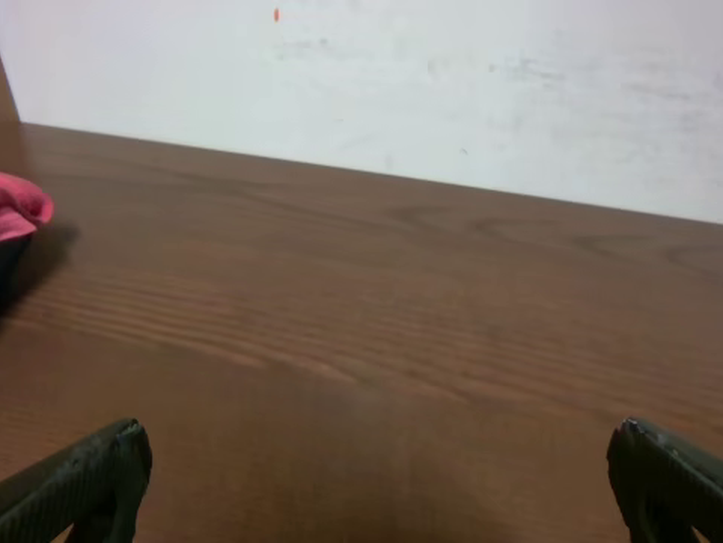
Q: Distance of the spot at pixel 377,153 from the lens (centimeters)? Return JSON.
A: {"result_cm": 60.8}
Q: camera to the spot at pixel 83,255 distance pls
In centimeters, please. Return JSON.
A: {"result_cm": 42.5}
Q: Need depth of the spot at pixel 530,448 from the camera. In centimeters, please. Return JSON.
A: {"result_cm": 29.3}
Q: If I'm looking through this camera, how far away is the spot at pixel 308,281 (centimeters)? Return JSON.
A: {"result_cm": 41.8}
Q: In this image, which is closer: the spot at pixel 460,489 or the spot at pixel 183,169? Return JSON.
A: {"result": "spot at pixel 460,489"}
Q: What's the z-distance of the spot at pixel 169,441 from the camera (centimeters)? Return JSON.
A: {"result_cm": 28.2}
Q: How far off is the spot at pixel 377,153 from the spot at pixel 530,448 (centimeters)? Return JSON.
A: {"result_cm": 41.4}
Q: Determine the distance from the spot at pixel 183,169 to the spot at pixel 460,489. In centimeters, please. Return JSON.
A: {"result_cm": 47.7}
